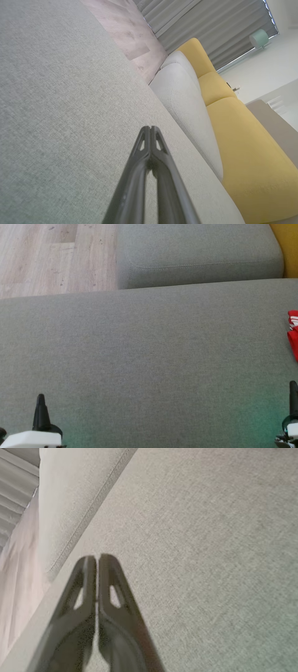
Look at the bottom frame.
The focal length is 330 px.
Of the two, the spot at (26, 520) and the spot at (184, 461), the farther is the spot at (26, 520).
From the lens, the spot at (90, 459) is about 25.6 in away.
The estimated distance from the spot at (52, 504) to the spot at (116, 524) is 18.9 in.
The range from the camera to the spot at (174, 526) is 10.2 in.
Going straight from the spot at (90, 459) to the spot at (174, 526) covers 17.7 in.
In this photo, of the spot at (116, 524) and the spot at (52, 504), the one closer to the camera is the spot at (116, 524).
